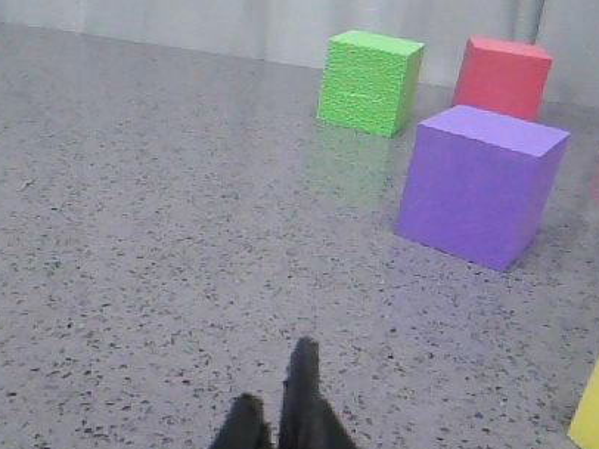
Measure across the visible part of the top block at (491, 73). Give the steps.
Actual size ≈ 6.6 cm
Edges: (462, 67), (545, 85)
Apparent size = √((545 - 462)² + (85 - 67)²) = 85 px
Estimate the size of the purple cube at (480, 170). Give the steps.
Actual size ≈ 7.6 cm
Edges: (453, 253), (499, 114)
Apparent size = √((499 - 453)² + (253 - 114)²) = 146 px
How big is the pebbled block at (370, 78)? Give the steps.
Actual size ≈ 7.3 cm
Edges: (361, 129), (378, 34)
Apparent size = √((378 - 361)² + (129 - 34)²) = 97 px
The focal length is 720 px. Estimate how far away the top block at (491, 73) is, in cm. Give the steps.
Depth = focal length · actual size / apparent size = 720 · 6.6 / 85 = 55.9 cm
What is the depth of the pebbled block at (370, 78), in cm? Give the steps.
Depth = focal length · actual size / apparent size = 720 · 7.3 / 97 = 54.2 cm
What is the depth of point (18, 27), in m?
0.70
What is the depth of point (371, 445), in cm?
22.7
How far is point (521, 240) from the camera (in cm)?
36.1
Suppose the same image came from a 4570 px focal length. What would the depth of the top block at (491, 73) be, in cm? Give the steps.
Depth = focal length · actual size / apparent size = 4570 · 6.6 / 85 = 354.8 cm
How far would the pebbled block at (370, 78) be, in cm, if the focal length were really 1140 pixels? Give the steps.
Depth = focal length · actual size / apparent size = 1140 · 7.3 / 97 = 85.8 cm
